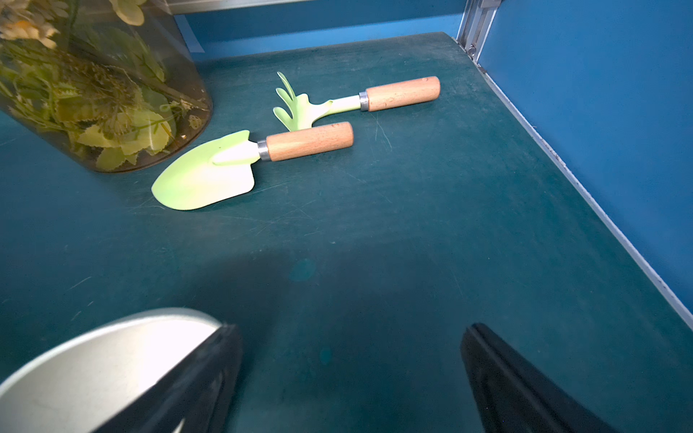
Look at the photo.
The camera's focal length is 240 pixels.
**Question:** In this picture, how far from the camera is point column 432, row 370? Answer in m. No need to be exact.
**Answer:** 0.15 meters.

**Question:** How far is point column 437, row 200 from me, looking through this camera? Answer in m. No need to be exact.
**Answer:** 0.22 meters.

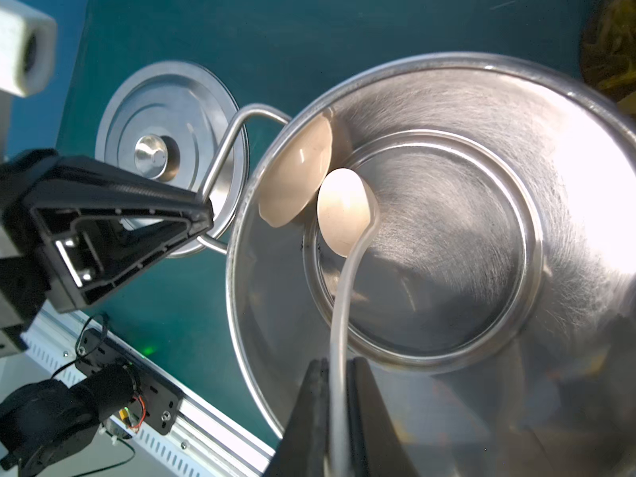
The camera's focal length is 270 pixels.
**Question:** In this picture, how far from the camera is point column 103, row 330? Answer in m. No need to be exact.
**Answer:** 0.45 meters.

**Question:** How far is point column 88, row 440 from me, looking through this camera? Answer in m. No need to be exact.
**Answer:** 0.37 meters.

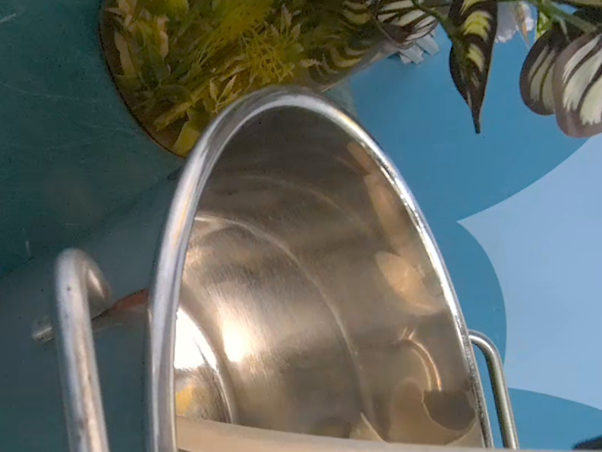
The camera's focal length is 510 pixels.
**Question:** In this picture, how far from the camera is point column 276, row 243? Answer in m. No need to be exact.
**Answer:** 0.30 meters.

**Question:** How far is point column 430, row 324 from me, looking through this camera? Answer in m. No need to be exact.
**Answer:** 0.30 meters.

